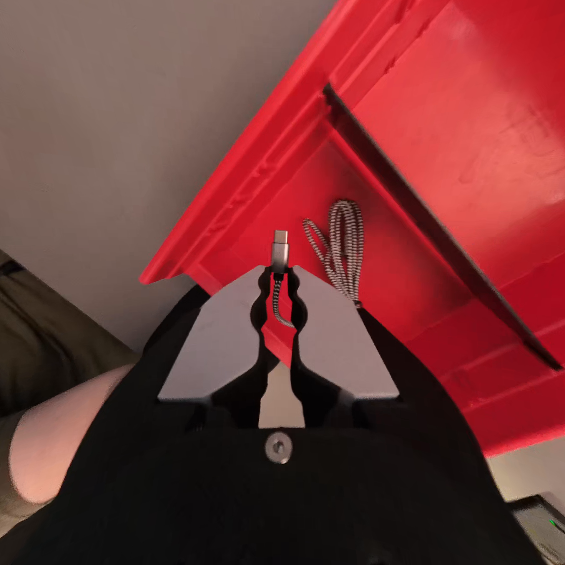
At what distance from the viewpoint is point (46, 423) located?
223 millimetres

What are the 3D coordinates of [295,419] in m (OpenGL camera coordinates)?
(0.017, -0.176, -0.305)

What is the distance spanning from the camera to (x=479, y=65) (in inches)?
5.76

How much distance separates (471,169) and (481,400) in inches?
6.17

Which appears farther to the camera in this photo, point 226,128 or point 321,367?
point 226,128

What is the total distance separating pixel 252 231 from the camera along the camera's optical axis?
217 millimetres

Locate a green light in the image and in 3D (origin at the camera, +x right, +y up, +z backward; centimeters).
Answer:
(552, 523), at (34.5, -30.8, -30.3)

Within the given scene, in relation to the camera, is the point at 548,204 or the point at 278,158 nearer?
the point at 278,158

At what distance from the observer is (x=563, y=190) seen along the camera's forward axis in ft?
0.532

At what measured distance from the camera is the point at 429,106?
15.9 centimetres

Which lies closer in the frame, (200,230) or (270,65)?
(200,230)

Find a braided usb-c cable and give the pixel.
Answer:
[344, 247]

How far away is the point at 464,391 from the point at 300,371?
6.32 inches

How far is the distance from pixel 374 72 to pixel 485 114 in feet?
0.264

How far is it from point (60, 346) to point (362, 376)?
0.452 m

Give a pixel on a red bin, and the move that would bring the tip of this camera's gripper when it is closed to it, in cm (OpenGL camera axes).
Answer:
(244, 195), offset (-2.2, 4.5, 0.1)

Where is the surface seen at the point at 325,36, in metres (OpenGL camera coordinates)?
(0.015, 0.085, -0.082)

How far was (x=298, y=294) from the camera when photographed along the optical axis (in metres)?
0.103

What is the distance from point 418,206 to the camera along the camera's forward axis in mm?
126

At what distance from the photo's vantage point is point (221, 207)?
0.442ft

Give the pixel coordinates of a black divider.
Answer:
(419, 212)
